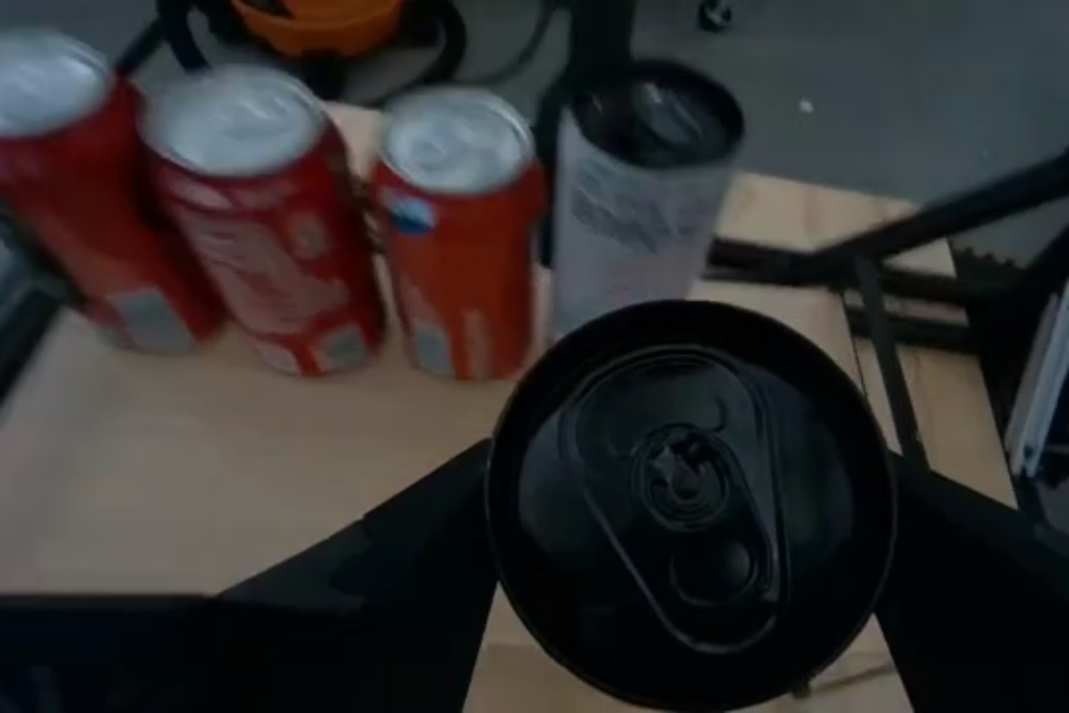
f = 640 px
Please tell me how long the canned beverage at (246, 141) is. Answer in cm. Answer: 12.7 centimeters end to end.
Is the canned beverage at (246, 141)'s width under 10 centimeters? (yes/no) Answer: yes
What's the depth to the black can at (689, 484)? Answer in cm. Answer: Roughly 8.9 centimeters from the viewpoint.
